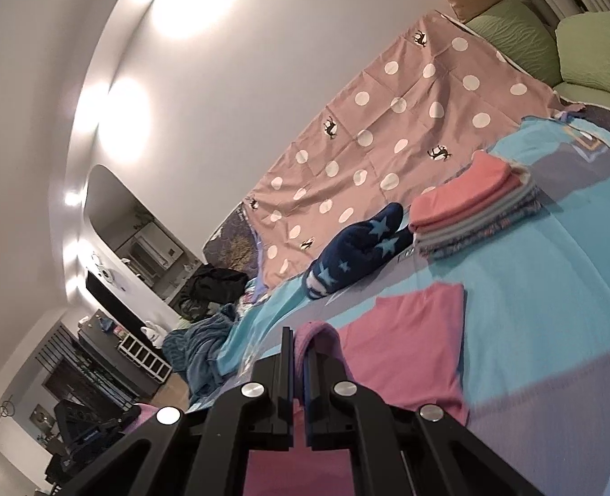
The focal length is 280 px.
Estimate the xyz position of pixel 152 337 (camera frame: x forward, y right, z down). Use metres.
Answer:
(3.021, -1.961, 1.127)

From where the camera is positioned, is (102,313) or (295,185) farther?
(102,313)

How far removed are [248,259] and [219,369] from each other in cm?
69.5

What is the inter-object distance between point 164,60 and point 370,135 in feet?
4.656

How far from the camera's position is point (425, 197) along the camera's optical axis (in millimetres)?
449

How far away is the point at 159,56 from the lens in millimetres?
1308

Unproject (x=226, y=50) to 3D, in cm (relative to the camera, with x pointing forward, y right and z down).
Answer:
(121.7, -43.0, -112.0)

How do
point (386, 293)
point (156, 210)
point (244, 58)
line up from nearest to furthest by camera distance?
point (386, 293), point (244, 58), point (156, 210)

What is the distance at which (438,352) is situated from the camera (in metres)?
0.266

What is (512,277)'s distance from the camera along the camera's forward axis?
26.2cm

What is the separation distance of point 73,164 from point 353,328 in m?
2.839

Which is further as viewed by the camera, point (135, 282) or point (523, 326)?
point (135, 282)

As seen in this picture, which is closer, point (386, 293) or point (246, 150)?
point (386, 293)

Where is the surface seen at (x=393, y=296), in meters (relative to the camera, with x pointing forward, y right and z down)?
(0.416, 0.139, 0.074)

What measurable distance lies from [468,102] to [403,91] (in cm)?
28.1

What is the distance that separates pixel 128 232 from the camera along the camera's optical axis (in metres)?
3.476

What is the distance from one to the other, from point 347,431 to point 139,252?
4480 millimetres

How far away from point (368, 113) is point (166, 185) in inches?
59.71

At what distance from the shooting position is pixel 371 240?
558 mm

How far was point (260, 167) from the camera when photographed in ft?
4.981

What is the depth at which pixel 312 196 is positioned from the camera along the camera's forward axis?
1.239 metres

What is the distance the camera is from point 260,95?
131.6cm

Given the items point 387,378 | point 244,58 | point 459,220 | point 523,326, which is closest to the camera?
point 523,326
